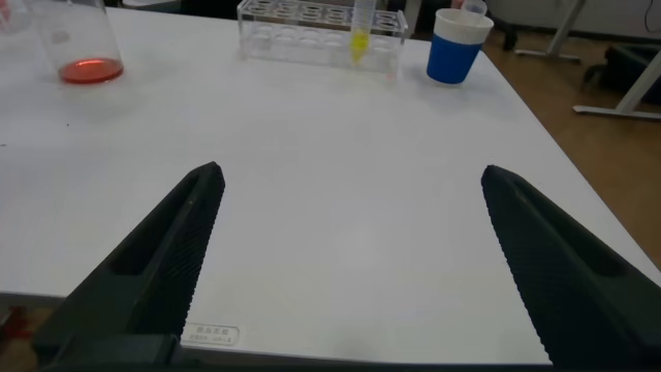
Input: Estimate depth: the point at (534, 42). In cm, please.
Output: 300.1 cm
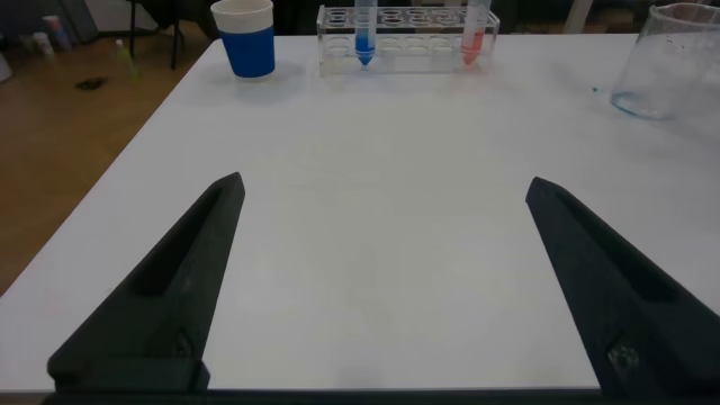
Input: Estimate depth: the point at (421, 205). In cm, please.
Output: 32.3 cm
